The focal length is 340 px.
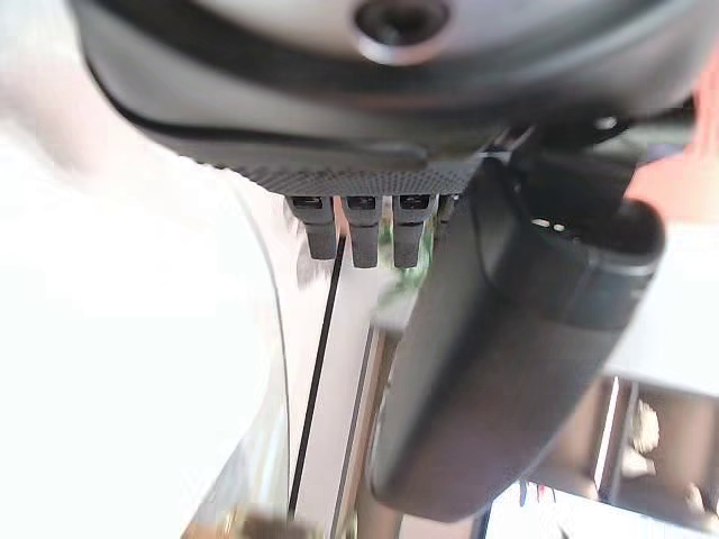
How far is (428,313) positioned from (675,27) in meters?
0.053

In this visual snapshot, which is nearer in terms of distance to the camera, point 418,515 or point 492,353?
point 492,353

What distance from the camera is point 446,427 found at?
2.70 inches

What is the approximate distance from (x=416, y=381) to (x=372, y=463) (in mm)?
40

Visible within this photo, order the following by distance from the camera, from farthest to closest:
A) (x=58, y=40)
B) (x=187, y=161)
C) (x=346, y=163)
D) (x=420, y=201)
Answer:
(x=187, y=161) → (x=58, y=40) → (x=420, y=201) → (x=346, y=163)

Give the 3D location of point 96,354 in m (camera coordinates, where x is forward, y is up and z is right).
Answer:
(0.259, -0.054, -0.215)

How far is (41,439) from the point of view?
22.2 centimetres

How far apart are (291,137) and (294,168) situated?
0.044 feet

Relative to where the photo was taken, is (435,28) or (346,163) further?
(346,163)

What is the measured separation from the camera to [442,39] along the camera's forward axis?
0.148 feet

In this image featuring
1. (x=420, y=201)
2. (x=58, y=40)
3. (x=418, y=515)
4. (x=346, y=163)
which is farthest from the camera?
(x=58, y=40)

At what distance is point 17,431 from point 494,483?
11.31 inches

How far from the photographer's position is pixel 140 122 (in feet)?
0.195

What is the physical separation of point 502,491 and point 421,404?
0.030m

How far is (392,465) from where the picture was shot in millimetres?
82

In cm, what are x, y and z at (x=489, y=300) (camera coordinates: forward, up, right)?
(5.4, -0.3, 1.8)

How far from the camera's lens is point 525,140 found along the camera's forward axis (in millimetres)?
54

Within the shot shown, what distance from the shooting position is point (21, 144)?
0.637 ft

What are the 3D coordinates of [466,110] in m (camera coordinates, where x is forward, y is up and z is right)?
(0.050, 0.026, 0.013)

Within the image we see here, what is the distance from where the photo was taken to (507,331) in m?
0.055

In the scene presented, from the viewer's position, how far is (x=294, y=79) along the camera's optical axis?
0.049 meters

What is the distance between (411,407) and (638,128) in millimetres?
61

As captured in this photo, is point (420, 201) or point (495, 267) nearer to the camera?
point (495, 267)
